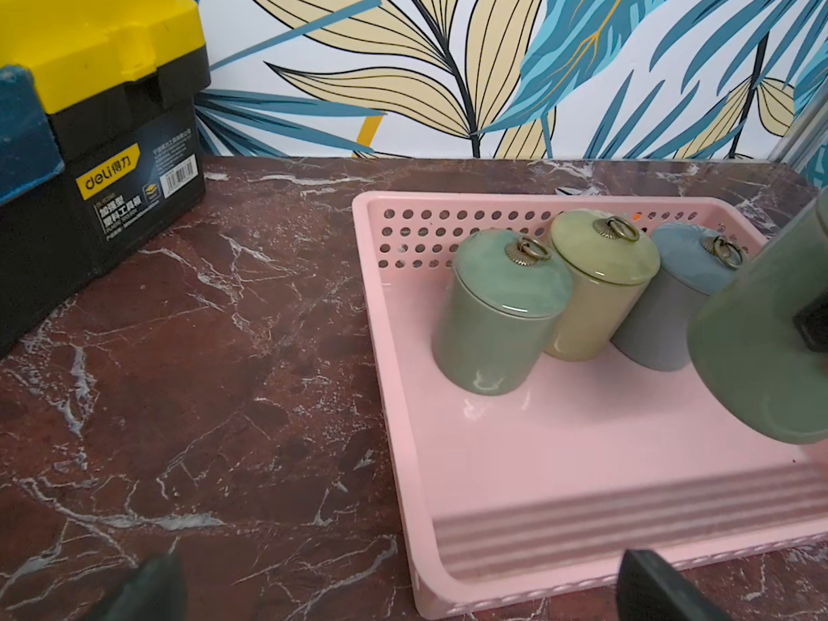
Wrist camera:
Q1. Along the approach axis only, how far from the fingertips to the dark green tea canister at (771, 344), in millimeters? A rough figure will do. Just the number.
A1. 107

Q2. Side of the dark green tea canister at (771, 344) with respect to the end effector: left or right?
A2. right

